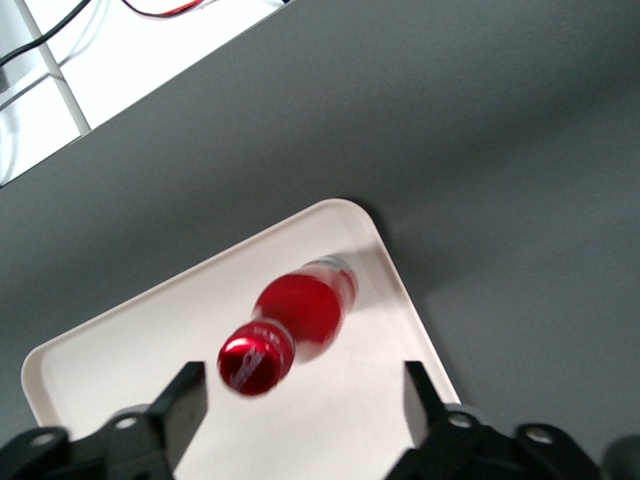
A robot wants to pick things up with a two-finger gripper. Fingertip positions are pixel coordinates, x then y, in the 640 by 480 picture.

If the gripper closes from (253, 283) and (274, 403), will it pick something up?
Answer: Yes

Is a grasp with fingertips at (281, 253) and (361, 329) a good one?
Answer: No

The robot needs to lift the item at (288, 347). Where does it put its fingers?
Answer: [[233, 305], [308, 380]]

